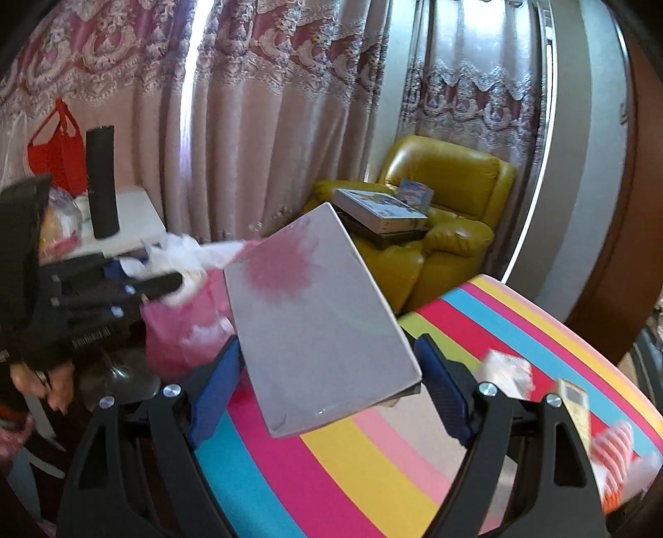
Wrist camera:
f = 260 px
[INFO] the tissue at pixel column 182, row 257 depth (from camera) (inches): 7.4
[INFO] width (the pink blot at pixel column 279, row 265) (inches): 1.4
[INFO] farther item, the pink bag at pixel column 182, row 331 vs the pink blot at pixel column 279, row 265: pink bag
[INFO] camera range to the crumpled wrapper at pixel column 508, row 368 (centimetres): 19.1
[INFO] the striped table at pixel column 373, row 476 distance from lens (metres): 0.147
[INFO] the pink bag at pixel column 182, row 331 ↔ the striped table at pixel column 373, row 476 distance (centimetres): 19.5
